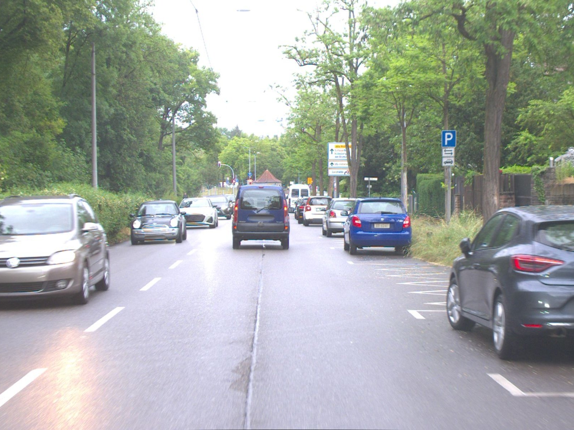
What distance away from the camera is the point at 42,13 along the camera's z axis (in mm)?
48989

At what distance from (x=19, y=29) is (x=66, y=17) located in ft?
18.3

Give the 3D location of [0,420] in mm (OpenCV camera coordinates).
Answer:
(-1966, 1406, 8449)

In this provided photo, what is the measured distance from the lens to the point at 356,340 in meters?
13.0

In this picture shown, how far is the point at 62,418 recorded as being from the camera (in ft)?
27.7

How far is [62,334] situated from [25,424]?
17.8ft

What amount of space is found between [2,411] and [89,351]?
349cm

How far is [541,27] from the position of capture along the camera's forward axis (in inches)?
949

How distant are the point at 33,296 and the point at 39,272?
1.14 ft

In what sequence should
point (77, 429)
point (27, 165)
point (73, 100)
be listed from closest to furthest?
point (77, 429)
point (27, 165)
point (73, 100)

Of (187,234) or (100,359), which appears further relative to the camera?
(187,234)

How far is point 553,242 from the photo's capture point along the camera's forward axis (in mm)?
11040

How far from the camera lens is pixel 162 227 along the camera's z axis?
40.7m

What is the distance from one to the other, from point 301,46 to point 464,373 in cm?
6365

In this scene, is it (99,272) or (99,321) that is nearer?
(99,321)

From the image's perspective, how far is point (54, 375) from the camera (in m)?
10.5

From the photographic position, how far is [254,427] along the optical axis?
26.7ft

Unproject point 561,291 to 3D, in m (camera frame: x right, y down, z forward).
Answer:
(2.42, 0.67, 10.87)

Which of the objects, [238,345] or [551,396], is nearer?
[551,396]

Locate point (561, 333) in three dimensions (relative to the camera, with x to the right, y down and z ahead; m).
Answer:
(2.44, 1.05, 10.95)

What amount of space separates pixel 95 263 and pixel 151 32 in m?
62.0

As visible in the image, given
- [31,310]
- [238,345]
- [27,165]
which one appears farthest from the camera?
[27,165]

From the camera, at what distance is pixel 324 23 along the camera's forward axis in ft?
239
